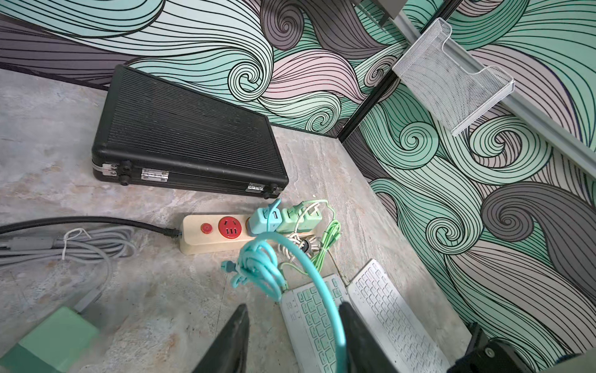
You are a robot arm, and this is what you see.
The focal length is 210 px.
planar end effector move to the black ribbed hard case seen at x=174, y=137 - left 18.6 cm and up 0.9 cm
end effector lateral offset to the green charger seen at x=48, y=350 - left 20.9 cm
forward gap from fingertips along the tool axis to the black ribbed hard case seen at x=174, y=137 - 26.5 cm
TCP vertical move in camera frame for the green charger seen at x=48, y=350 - down
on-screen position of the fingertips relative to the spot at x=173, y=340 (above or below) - above
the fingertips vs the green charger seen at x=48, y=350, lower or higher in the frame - higher
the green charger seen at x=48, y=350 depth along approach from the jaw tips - 3.8 cm
